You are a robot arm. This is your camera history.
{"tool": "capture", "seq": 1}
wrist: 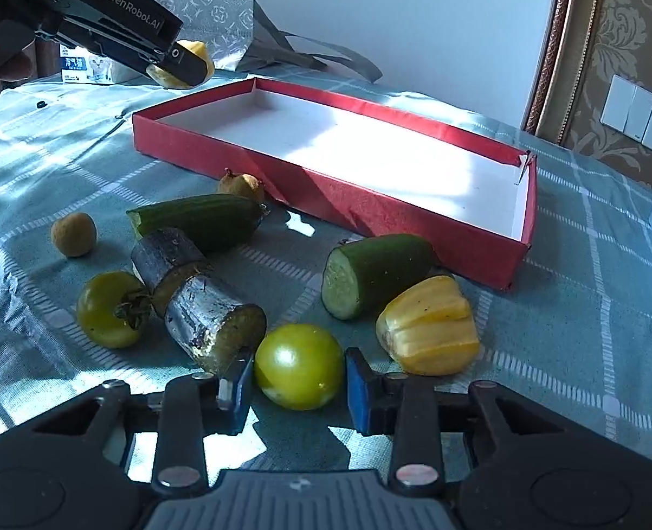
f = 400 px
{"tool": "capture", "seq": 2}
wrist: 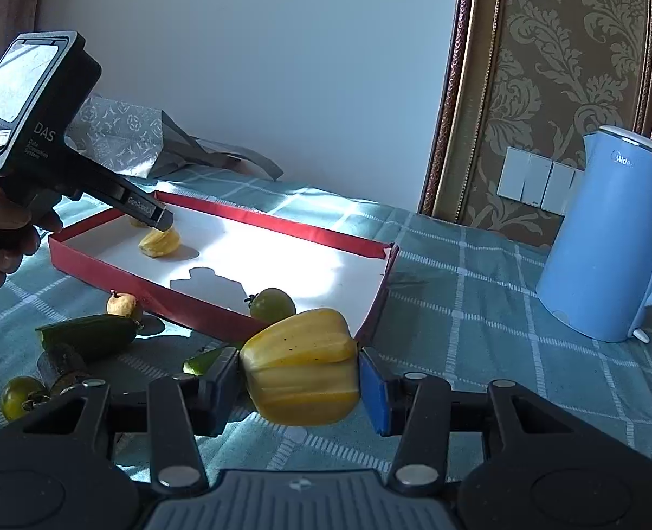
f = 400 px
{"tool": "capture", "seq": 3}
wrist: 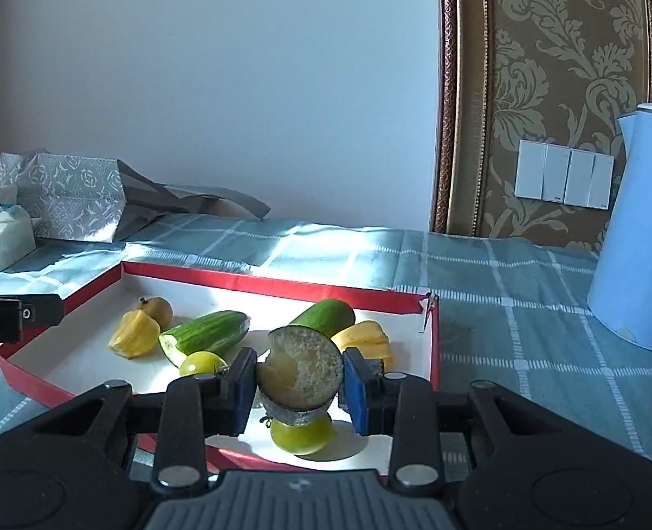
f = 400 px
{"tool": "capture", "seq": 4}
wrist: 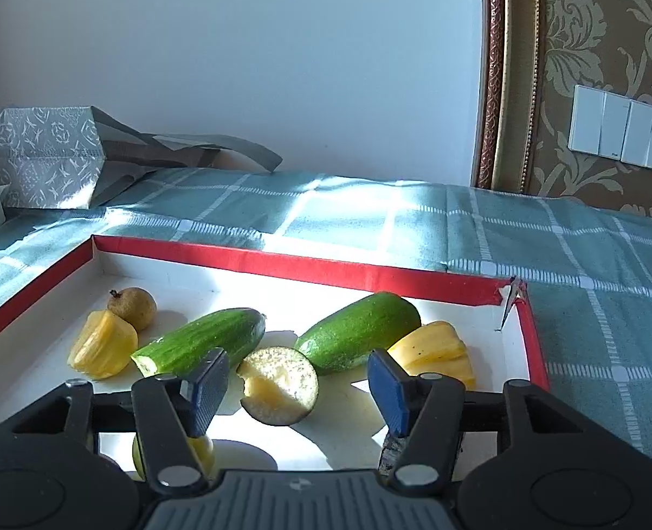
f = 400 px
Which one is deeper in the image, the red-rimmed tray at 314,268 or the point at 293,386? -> the red-rimmed tray at 314,268
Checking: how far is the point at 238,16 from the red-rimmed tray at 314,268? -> 0.50 m
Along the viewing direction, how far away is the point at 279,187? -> 0.45 m
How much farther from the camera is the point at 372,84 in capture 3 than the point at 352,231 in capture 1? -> 0.38 m
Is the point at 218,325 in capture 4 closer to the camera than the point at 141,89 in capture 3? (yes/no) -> yes
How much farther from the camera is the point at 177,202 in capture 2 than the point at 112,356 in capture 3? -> 0.20 m
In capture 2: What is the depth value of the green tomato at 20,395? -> 0.18 m
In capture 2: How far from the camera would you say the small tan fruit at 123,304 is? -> 0.29 m
